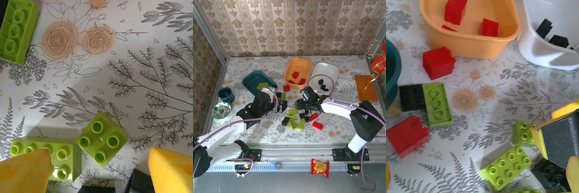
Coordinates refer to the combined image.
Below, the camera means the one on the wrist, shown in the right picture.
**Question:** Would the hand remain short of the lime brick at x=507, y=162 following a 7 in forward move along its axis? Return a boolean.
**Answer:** False

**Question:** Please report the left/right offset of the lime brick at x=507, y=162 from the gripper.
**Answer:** About 0.042 m right.

